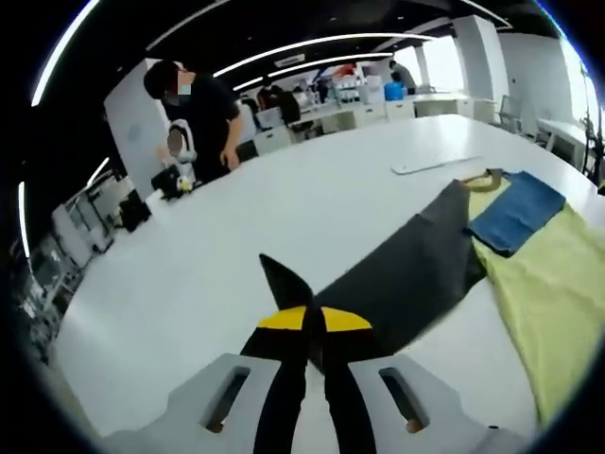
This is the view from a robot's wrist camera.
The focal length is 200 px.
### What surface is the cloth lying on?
A smooth white table

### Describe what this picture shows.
A black gripper with yellow markings reaches over a white table where a yellow-green, dark grey and blue cloth item lies, with a person in dark clothes standing beside the table in an office-like room.

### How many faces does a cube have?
A cube has six faces.

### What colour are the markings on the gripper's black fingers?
Yellow

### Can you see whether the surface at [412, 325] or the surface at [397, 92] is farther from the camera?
surface at [397, 92]

